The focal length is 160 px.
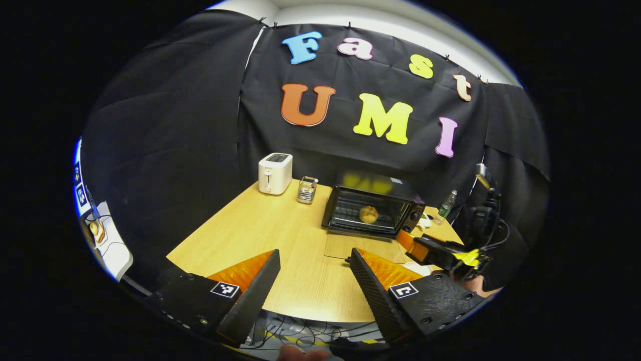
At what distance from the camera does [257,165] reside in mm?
898

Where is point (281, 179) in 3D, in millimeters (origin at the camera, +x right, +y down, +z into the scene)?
(-156, -23, 633)

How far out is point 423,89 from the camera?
0.65m

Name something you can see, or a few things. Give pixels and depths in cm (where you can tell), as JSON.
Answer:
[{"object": "small glass holder", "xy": [307, 189]}, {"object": "oven", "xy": [373, 208], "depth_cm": 51.6}, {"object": "white toaster", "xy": [274, 173], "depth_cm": 60.4}]

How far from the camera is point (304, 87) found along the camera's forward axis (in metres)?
0.72

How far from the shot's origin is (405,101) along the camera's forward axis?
0.70 metres

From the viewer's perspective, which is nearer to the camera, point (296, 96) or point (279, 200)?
point (279, 200)

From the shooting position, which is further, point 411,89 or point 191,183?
point 411,89

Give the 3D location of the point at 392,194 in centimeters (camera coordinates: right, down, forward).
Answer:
(21.7, 3.6, 44.3)

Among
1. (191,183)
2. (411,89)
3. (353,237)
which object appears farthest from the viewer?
(411,89)

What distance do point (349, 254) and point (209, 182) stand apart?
0.74 m

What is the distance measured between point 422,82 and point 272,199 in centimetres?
112.4

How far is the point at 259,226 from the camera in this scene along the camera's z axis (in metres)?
0.46

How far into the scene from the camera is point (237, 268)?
96 millimetres

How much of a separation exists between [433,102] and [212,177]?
1.35m

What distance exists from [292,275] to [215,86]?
88.2 cm

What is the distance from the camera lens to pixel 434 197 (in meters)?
0.86

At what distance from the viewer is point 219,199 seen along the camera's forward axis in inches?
30.46
